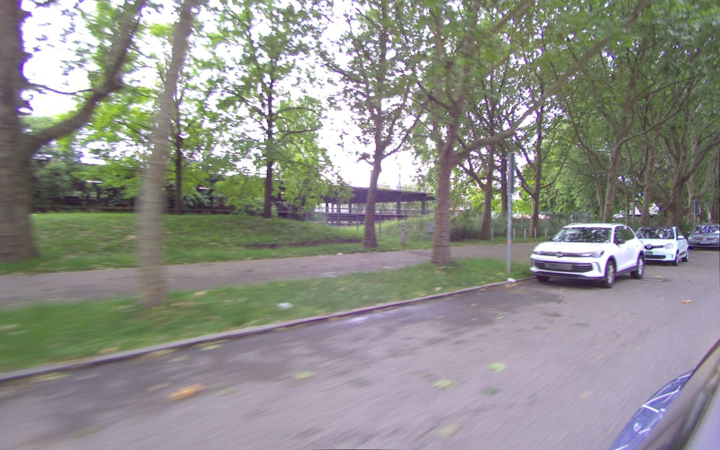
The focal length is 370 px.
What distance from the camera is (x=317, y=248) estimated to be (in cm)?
1549

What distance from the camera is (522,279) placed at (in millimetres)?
10433

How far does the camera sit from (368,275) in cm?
979

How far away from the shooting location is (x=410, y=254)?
15458 mm

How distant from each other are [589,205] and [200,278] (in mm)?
56837

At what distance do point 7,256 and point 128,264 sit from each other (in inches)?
110

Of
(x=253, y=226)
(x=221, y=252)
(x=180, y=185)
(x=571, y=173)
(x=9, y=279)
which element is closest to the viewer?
(x=9, y=279)

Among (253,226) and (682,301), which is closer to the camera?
(682,301)

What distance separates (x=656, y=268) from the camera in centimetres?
1289

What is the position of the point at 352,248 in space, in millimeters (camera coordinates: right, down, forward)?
(-129, 1157, 16134)

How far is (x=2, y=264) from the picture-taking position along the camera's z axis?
925 centimetres

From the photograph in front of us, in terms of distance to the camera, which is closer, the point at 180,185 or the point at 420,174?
the point at 180,185

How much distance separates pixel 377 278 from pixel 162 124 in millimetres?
6004

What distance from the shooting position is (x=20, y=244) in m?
9.93

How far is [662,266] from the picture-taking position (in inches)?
537

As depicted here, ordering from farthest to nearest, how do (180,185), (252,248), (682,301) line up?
(180,185)
(252,248)
(682,301)

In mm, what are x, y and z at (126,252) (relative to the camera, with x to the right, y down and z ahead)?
(-7819, 1043, 12703)

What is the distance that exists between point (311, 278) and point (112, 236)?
9.38m

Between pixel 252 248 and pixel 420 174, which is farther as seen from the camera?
pixel 420 174

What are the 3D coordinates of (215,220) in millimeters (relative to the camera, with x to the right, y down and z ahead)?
(-6879, -9, 18368)

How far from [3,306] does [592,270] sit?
461 inches

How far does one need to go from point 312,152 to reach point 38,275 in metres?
20.2

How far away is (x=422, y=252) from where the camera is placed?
16.4 meters
